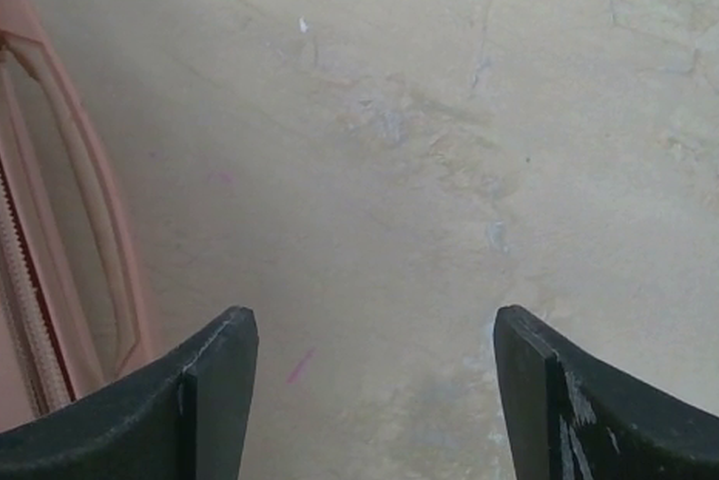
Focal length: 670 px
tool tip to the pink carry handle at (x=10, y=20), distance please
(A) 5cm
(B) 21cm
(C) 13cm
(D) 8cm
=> B
